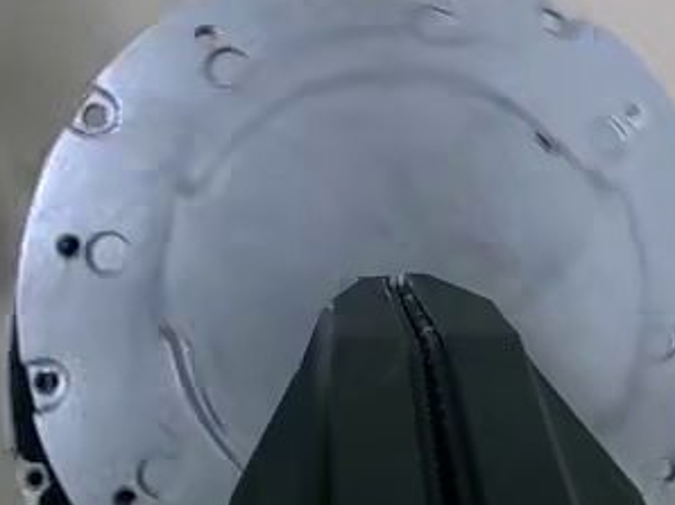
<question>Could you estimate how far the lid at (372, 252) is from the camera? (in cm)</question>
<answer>11</answer>
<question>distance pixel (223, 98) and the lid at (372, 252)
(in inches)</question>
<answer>1</answer>
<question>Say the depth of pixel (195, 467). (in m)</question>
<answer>0.10</answer>
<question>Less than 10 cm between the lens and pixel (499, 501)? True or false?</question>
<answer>true</answer>
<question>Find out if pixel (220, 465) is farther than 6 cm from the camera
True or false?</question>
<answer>true</answer>
